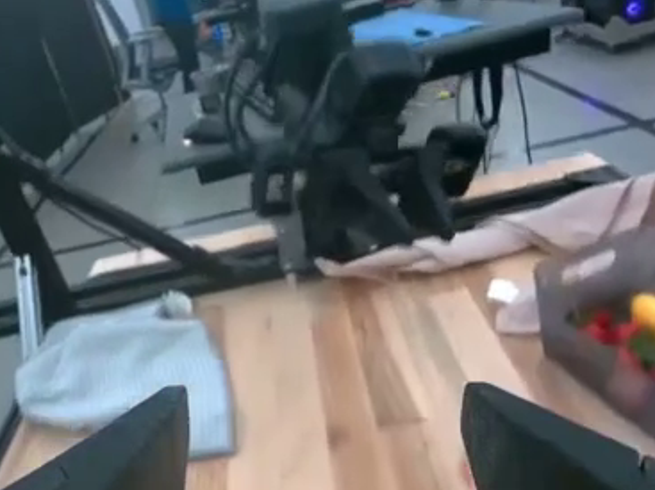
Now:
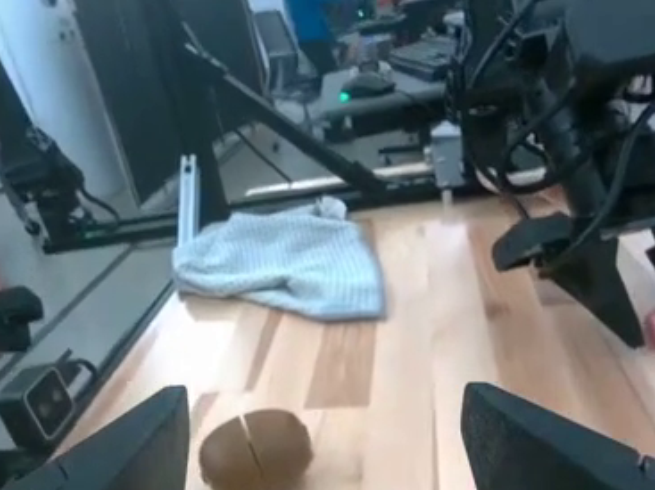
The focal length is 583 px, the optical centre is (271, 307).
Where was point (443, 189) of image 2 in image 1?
[287, 272]
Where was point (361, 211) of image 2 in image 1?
[210, 294]
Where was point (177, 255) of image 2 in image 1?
[21, 381]
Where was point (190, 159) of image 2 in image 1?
[24, 260]
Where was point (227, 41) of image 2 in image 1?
[67, 29]
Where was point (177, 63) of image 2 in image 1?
out of view
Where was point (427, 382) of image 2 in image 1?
out of view
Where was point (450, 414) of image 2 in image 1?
out of view
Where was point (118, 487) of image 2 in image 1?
on the gripper
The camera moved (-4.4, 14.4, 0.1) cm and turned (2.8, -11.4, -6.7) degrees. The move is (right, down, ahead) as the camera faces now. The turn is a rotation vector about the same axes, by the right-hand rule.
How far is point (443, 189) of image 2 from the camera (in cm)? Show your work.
In image 1: (287, 272)
Lens distortion: small
With the camera's turn undone = (287, 272) rotated by (-2.8, 11.4, 6.7) degrees = (407, 309)
Disparity in y = 309 − 189 = 120 px
Pixels from centre = 309 − 307 = 2 px
Depth = (focal length × move down − pixels from centre × move ahead) ÷ disparity = (583 × 14.4 − 2 × 0.1) ÷ 120 = (8395.2 − 0.2) ÷ 120 = 8395 ÷ 120 = 70.0 cm
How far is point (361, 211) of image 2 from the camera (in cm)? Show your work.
In image 1: (210, 294)
Lens distortion: small
With the camera's turn undone = (210, 294) rotated by (-2.8, 11.4, 6.7) degrees = (326, 322)
Disparity in y = 322 − 211 = 111 px
Pixels from centre = 322 − 307 = 15 px
Depth = (focal length × move down − pixels from centre × move ahead) ÷ disparity = (583 × 14.4 − 15 × 0.1) ÷ 111 = (8395.2 − 1.5) ÷ 111 = 8393.7 ÷ 111 = 75.6 cm
